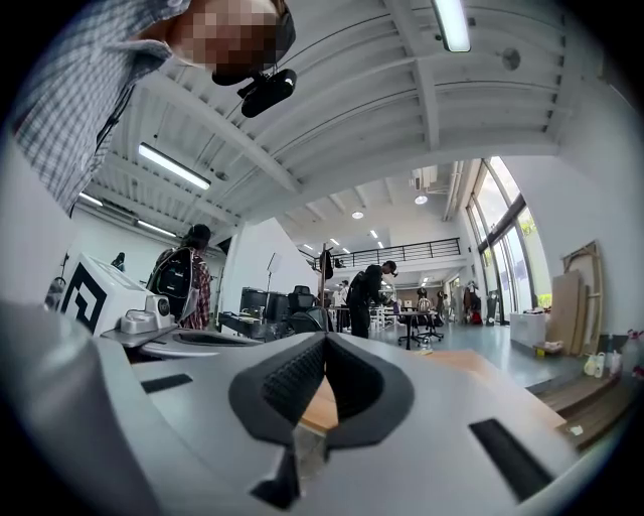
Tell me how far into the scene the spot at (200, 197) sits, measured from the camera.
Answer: I'd estimate 247.7 centimetres.
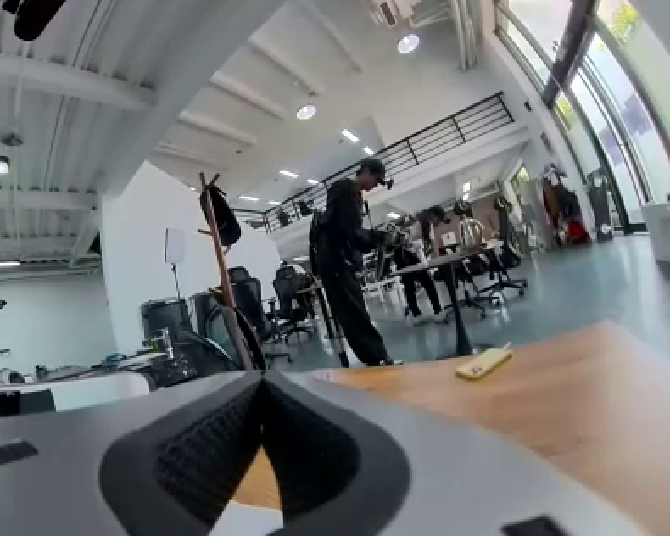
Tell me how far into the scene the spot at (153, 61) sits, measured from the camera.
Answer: I'd estimate 121.5 centimetres.
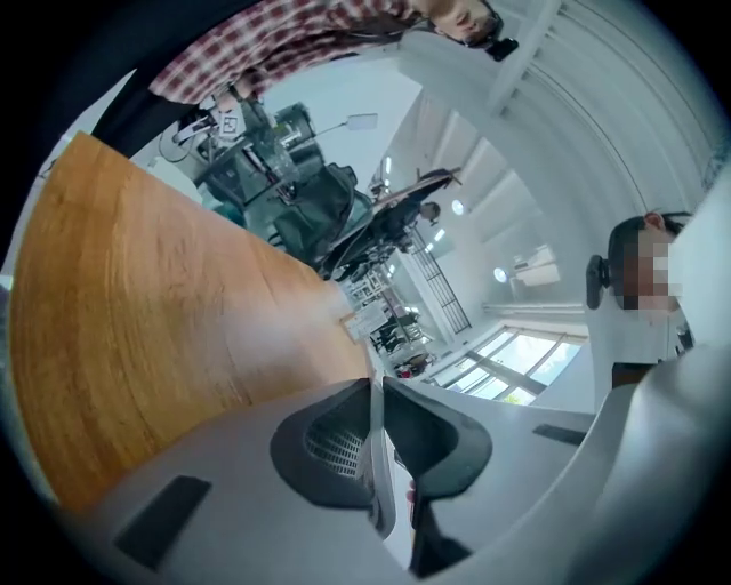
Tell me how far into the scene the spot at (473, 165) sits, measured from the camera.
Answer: I'd estimate 389.8 centimetres.
